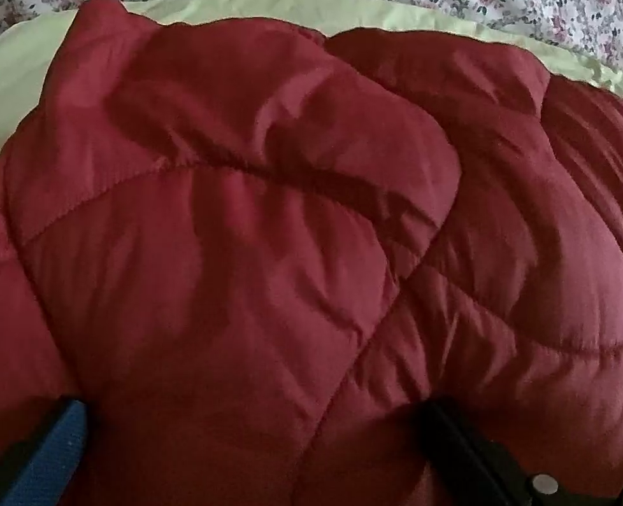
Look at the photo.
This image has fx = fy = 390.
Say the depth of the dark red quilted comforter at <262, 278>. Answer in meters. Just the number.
0.103
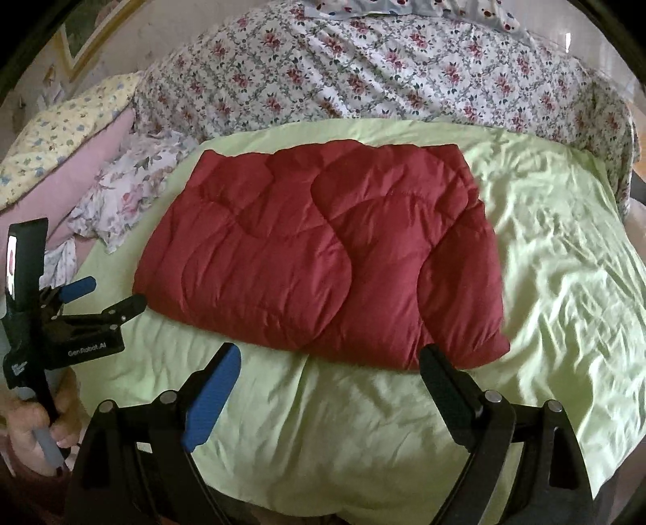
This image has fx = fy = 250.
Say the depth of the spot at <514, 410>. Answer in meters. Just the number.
0.057
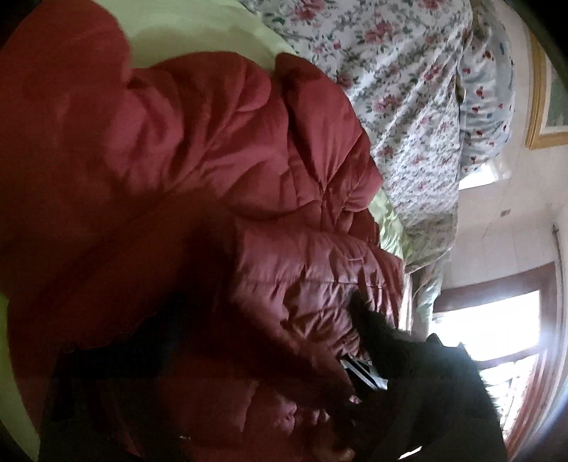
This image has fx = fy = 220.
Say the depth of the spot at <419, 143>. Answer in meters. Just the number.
0.403
